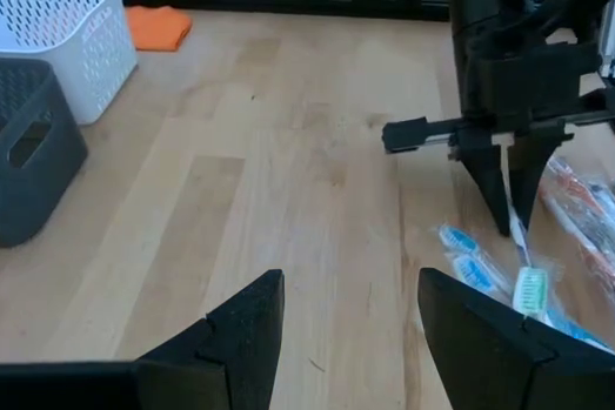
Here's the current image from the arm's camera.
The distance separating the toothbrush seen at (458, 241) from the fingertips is 21 cm.
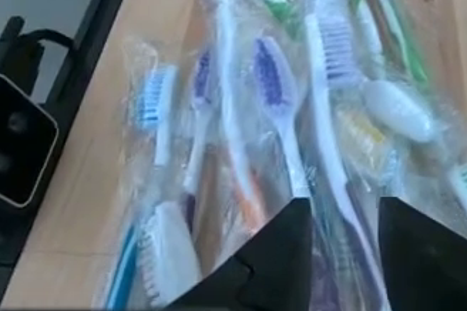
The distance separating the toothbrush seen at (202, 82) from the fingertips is 10 cm.
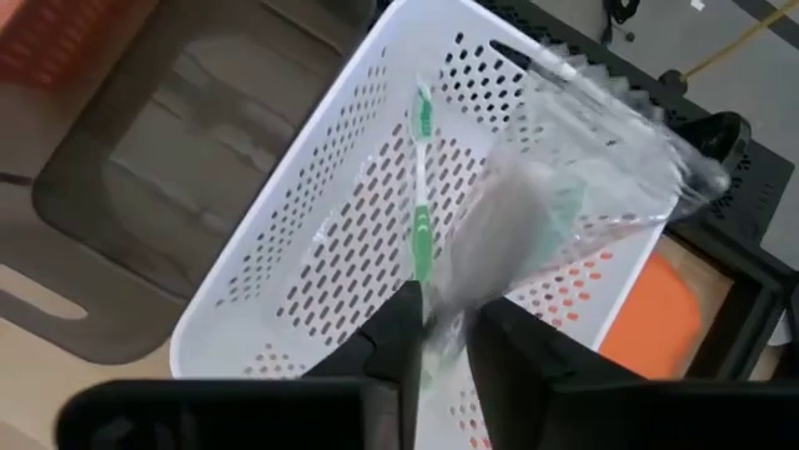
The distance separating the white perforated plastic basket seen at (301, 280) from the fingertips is 14 cm.
